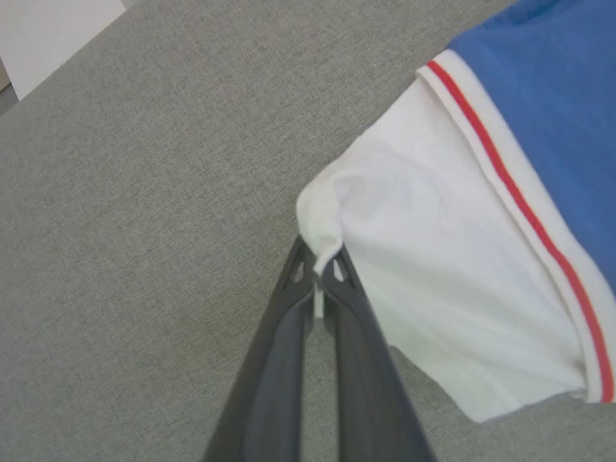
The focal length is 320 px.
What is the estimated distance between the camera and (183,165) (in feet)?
0.540

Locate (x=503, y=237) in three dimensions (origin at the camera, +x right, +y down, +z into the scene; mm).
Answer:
(85, 3, 135)

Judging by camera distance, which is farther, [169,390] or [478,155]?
[169,390]

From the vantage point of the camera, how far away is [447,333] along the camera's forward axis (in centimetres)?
13.3

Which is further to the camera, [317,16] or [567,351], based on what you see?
[317,16]

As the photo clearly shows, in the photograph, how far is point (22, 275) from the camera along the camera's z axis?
0.181 m

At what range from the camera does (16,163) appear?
0.625 feet

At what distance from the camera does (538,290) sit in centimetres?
13.1

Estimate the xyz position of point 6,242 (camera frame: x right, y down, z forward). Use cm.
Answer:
(-18.8, 0.8, 18.6)

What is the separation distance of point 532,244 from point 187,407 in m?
0.181

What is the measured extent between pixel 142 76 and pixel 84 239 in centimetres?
10.0

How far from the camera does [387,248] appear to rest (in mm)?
128

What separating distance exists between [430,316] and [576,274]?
63 mm

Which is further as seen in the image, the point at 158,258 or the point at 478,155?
the point at 158,258

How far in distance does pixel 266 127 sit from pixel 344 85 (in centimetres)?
4.4

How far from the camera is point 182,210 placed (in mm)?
163

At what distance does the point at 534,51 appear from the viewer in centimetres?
13.7

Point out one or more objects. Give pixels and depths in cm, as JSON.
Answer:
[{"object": "white panel", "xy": [51, 32], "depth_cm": 44.7}]
